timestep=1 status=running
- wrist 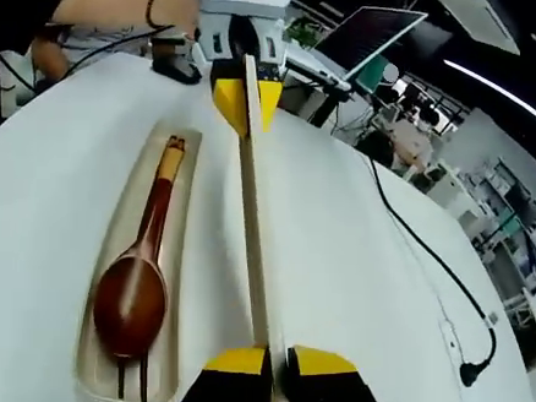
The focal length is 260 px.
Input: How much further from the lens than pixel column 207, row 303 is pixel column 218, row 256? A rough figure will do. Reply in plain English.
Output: Something like 0.03 metres.
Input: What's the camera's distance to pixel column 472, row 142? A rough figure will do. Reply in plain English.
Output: It's about 3.88 metres away.
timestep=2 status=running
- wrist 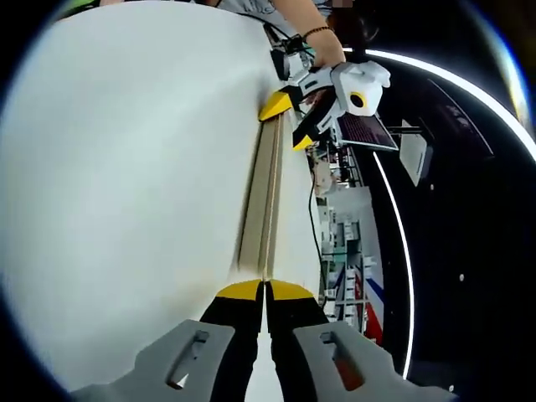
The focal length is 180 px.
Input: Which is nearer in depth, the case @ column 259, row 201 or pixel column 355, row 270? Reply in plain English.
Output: The case @ column 259, row 201, it seems.
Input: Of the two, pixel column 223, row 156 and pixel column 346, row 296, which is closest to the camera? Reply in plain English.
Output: Should be pixel column 223, row 156.
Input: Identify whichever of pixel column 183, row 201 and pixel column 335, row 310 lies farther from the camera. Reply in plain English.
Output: Pixel column 335, row 310 lies farther out.
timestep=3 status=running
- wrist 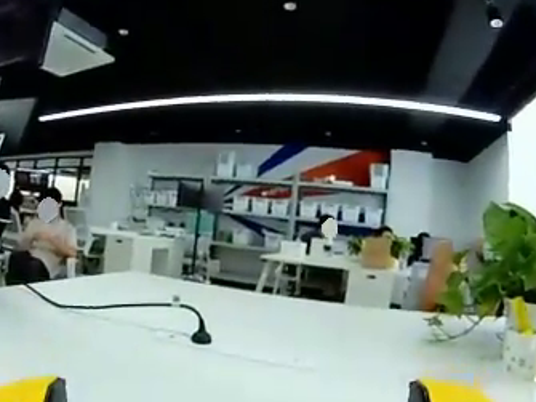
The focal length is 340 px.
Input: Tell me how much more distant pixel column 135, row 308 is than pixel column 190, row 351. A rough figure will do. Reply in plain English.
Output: 0.21 metres behind.
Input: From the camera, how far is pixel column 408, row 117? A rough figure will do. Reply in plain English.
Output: About 4.35 metres.
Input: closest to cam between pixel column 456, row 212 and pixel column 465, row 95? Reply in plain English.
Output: I'd say pixel column 465, row 95.
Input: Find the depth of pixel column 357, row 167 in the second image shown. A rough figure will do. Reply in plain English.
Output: Maybe 5.35 metres.
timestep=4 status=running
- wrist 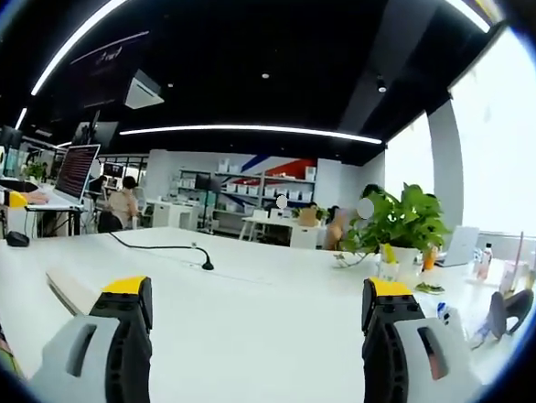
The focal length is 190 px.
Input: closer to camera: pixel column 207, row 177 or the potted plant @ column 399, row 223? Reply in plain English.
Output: The potted plant @ column 399, row 223 is nearer the lens.
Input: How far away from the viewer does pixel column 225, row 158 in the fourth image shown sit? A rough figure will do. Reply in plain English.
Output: The depth is 5.25 metres.
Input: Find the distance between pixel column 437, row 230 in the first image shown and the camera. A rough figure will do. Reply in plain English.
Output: About 0.54 metres from the camera.
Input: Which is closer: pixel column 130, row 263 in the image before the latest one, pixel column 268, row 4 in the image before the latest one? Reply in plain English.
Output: Pixel column 268, row 4 in the image before the latest one.
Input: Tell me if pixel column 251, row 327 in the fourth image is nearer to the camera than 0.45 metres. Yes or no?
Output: Yes.
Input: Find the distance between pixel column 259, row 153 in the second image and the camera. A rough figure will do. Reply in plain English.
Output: 0.19 metres from the camera.
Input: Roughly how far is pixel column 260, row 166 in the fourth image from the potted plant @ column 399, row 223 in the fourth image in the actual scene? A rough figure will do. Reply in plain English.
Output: ~4.81 metres
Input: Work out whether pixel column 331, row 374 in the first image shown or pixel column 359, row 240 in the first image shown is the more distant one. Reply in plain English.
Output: The farther one is pixel column 359, row 240 in the first image shown.
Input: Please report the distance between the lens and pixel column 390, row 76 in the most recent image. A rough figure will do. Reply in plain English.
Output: The depth is 1.71 metres.
